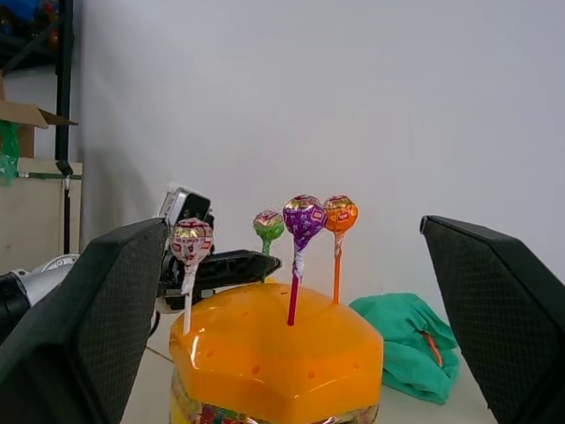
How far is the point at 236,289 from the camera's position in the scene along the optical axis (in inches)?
11.53

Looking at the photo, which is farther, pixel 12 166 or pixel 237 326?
pixel 12 166

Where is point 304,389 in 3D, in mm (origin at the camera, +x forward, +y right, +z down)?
(201, 12, 98)

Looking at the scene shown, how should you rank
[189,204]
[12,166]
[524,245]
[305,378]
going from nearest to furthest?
[524,245]
[305,378]
[189,204]
[12,166]

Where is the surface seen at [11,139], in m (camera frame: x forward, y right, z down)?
(0.892, -0.678, -0.182)

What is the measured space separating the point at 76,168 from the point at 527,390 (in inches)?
47.10

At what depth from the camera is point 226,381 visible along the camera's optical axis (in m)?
0.214

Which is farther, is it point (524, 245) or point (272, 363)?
point (272, 363)

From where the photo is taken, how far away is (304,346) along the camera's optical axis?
22.2 cm

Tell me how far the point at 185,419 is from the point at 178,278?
102mm

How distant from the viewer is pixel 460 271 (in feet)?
0.277

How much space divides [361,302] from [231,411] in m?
0.400

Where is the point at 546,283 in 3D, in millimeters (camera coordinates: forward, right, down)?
(65, 47, 13)

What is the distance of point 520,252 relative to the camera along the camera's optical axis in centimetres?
7.2

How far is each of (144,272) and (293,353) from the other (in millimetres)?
157

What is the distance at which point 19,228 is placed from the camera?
95.0 centimetres

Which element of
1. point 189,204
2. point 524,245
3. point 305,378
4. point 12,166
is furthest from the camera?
point 12,166

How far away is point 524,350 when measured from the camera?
0.064m

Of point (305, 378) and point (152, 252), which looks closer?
point (152, 252)

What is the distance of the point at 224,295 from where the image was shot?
0.281 meters

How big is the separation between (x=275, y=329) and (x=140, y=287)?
16.8 centimetres

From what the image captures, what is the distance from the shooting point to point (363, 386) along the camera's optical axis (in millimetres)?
216
